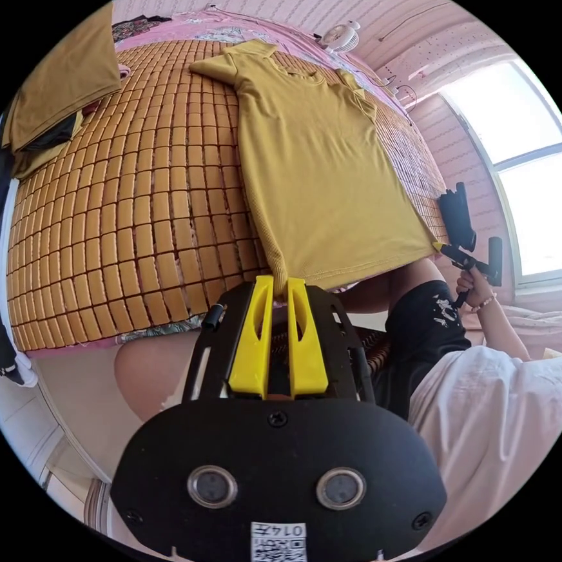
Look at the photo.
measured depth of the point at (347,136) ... 318 millimetres.
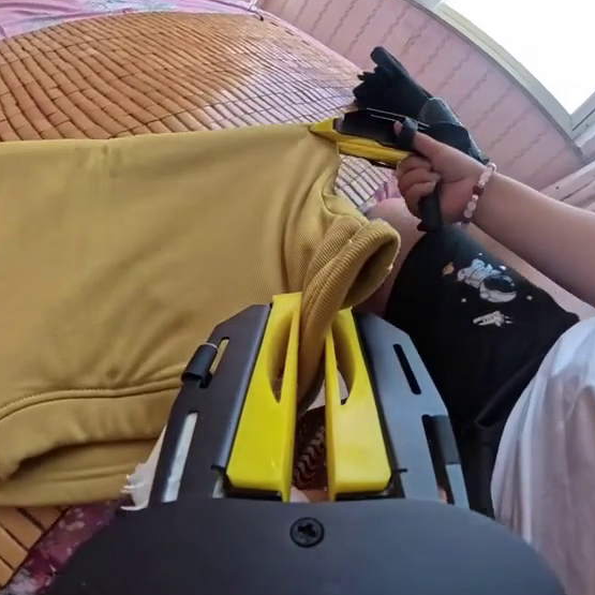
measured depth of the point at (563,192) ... 971 millimetres.
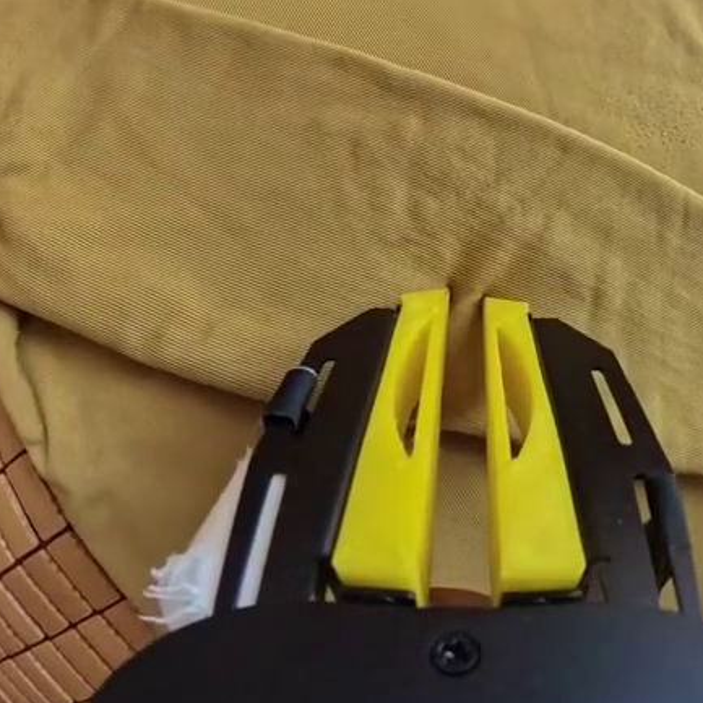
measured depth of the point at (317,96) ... 163 millimetres.
